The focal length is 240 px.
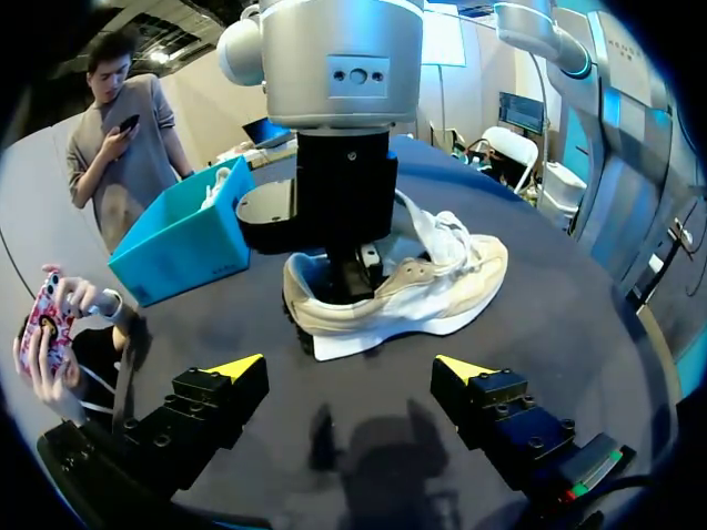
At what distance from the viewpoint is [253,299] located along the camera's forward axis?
0.346 metres

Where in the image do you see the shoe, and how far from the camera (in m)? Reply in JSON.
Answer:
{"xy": [441, 293], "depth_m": 0.232}

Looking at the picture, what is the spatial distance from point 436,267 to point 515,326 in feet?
0.521

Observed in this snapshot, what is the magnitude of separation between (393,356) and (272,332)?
6.44 inches

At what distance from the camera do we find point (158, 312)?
35.4cm

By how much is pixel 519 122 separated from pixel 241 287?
9.120 ft

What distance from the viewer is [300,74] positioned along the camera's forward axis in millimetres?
82

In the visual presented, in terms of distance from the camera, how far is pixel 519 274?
303 millimetres

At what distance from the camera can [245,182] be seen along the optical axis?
53.7 centimetres

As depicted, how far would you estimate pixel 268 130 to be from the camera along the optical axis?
1.571 metres

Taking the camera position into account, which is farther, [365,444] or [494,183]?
[494,183]

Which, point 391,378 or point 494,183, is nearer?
point 391,378

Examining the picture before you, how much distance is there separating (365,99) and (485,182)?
0.578 m

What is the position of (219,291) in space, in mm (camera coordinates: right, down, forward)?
(-241, 46, 372)

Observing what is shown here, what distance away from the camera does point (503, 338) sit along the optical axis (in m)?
0.238

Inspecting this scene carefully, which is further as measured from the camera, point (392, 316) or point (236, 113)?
point (236, 113)

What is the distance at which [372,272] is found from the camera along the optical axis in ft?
0.562

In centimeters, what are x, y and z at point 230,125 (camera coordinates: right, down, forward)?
(-124.3, -142.6, 184.0)
